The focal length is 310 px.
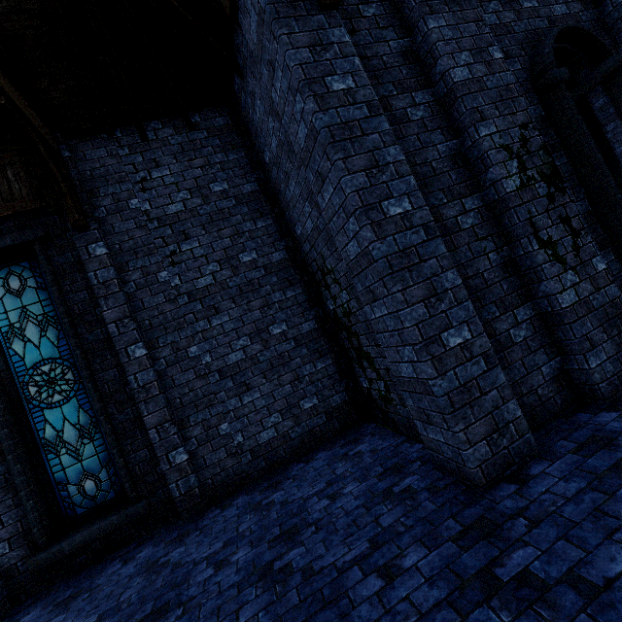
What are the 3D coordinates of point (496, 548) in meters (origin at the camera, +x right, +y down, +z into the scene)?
(1.41, 1.81, 2.37)

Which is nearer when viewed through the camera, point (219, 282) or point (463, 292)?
point (463, 292)

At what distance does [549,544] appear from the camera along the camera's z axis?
2225mm

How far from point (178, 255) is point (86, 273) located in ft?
5.04

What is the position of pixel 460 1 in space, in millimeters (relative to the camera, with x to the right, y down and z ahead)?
(1914, -3972, 3990)

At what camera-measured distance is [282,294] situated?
6227 millimetres

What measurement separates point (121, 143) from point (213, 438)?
583cm

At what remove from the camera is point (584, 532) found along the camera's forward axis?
2209 millimetres

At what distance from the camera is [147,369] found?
5.40 m

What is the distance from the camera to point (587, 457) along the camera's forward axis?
2873 millimetres

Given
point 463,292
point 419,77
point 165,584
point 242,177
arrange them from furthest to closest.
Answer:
point 242,177 → point 419,77 → point 165,584 → point 463,292

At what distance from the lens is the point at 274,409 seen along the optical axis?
5.84 meters

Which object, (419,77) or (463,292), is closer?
(463,292)

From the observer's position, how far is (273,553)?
3.40 m

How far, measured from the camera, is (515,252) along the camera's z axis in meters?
3.84

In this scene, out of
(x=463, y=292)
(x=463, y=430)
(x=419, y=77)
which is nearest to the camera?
(x=463, y=430)

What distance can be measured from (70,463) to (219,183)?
5.76 m

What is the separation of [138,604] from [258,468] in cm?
236

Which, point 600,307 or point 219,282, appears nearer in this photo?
point 600,307

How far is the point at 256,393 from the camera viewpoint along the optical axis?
19.1ft

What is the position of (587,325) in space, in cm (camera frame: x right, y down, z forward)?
(322, 16, 362)

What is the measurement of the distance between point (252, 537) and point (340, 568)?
153 centimetres

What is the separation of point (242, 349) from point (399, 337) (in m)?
3.43
